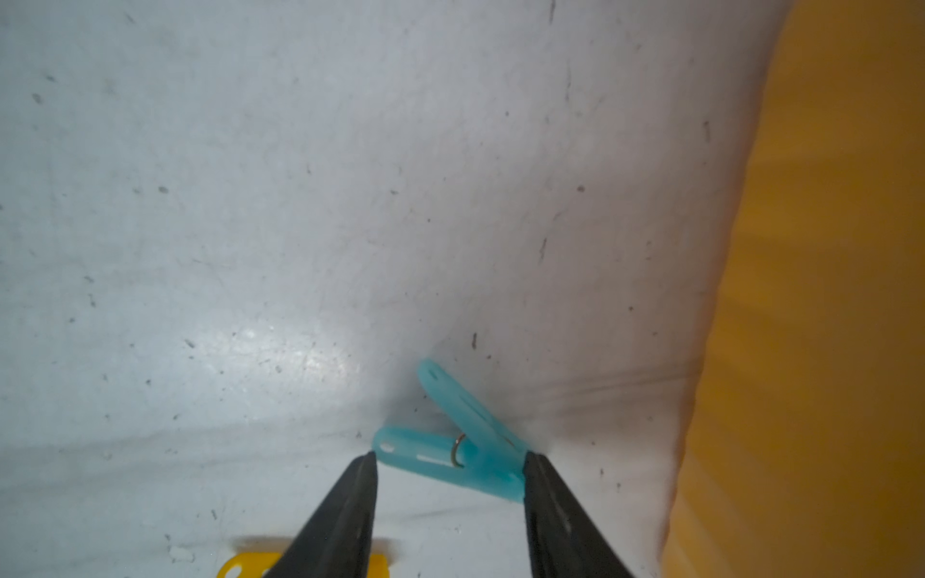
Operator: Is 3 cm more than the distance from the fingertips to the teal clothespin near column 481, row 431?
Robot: yes
